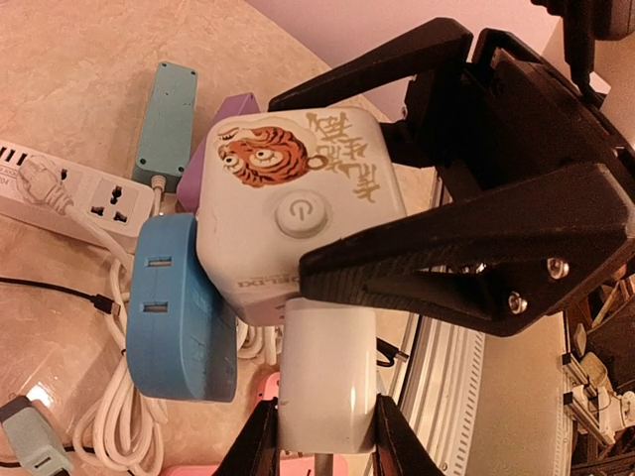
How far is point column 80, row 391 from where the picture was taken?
It's roughly 19.4 centimetres from the lens.
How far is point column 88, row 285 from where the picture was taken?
It's roughly 23.1 centimetres from the lens.
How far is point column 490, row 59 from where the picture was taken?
It's roughly 11.3 centimetres from the lens.
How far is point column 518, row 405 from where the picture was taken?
It's roughly 49.5 centimetres from the lens.
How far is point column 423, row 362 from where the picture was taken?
It's roughly 40.7 centimetres from the lens.
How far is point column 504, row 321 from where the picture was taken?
It's roughly 9.5 centimetres from the lens.
